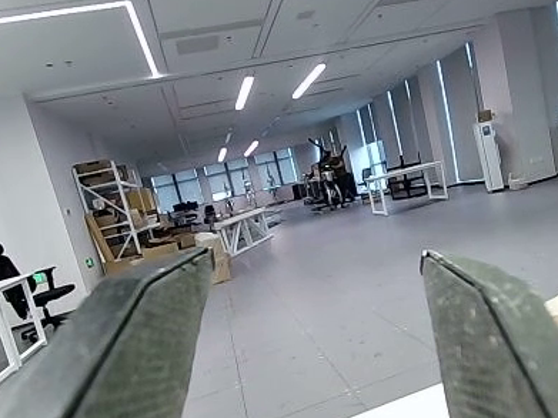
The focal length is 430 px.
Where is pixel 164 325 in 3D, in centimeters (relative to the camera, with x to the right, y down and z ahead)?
(-2.0, 2.1, 7.7)

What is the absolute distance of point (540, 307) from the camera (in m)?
0.062

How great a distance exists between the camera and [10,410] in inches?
2.17

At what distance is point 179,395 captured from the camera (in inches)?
3.17

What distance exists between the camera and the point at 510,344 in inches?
2.23

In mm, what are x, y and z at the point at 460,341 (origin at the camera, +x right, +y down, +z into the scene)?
(32, 24, 73)

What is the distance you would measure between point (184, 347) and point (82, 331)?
2.3 cm

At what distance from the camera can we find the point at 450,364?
0.254 feet

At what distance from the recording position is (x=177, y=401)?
8.0 centimetres

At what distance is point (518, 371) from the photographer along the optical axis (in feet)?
0.176

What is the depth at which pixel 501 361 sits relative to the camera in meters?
0.058

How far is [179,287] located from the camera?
84mm

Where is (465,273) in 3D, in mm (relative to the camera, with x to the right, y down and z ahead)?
(33, 11, 73)
